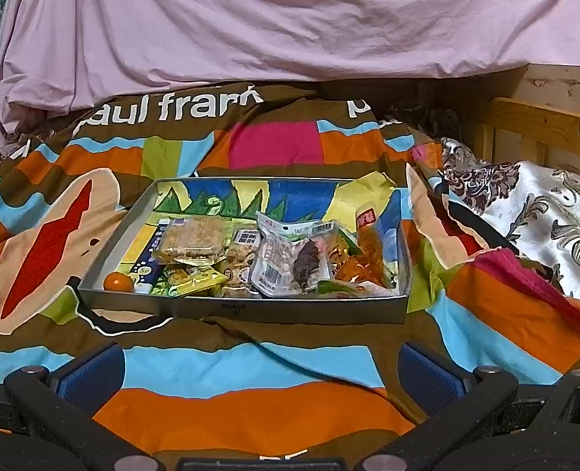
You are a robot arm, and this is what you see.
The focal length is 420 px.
Please determine whether the floral quilt at 568,215 is closer to the camera than the spot at 203,121.
A: Yes
B: No
A
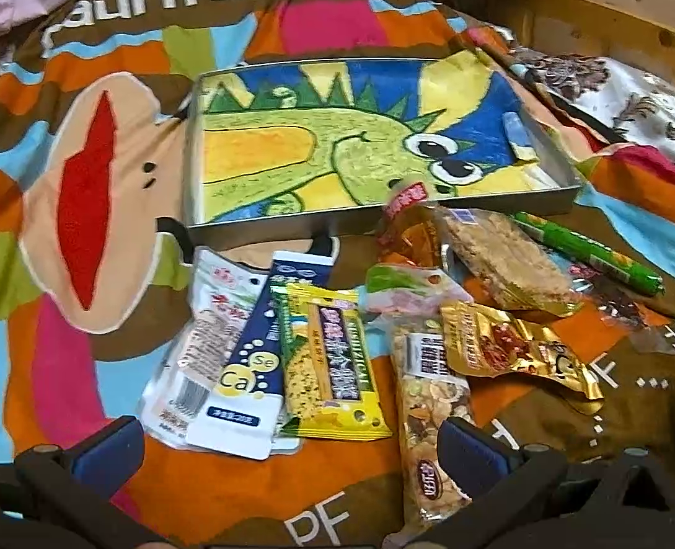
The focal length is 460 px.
Please determine whether the yellow-green bar packet at 331,368 is closer to the camera than the metal tray at 504,205.
A: No
B: Yes
B
